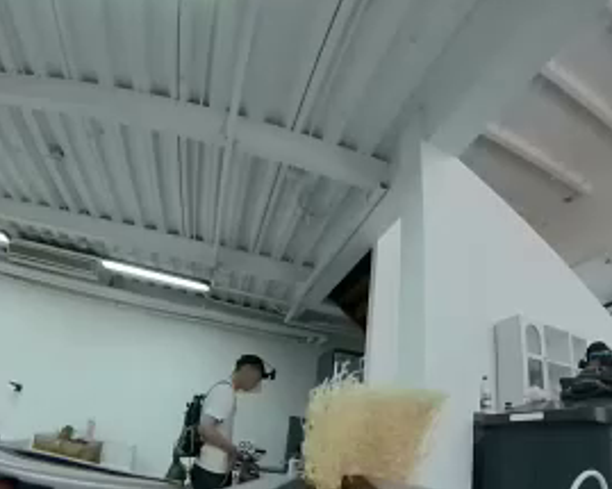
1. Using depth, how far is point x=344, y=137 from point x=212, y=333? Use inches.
123.2
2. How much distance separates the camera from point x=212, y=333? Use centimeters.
429.0
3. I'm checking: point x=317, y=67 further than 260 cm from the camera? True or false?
False.
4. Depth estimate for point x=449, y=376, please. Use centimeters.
116.7
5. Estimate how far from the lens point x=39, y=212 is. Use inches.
123.5
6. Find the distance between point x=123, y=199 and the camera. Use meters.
3.005
